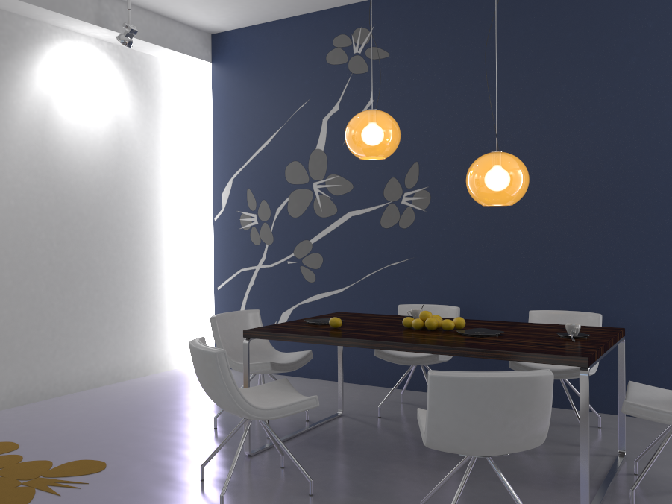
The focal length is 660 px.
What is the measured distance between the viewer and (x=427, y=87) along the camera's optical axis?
566 cm

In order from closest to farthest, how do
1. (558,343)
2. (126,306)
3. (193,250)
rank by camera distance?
(558,343) → (126,306) → (193,250)

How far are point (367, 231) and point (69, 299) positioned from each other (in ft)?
8.84

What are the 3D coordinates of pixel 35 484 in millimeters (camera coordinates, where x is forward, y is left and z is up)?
(3708, 1657, -1281)

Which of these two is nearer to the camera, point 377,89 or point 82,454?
point 82,454

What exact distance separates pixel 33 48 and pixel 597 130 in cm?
460

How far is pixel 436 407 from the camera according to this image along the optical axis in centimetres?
267

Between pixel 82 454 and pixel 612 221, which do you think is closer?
pixel 82 454

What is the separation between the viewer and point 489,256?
213 inches

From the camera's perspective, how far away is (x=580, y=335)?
365cm

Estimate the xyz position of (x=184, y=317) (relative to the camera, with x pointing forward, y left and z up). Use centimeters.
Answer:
(705, 160, -70)

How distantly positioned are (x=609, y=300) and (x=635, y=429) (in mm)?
950

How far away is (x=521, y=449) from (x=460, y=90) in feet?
11.5

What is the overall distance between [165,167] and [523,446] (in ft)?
16.7

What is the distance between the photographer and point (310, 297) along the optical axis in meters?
6.36

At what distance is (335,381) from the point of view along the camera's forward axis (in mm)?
6227

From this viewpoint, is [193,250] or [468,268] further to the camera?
[193,250]

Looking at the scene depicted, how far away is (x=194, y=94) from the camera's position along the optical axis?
23.5 ft

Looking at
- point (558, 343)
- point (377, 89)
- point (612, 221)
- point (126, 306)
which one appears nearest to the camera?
point (558, 343)

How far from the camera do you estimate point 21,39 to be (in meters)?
5.47

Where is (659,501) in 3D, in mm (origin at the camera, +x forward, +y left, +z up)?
(3317, -1634, -1259)

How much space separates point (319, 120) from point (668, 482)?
416 cm

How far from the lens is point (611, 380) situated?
16.2ft
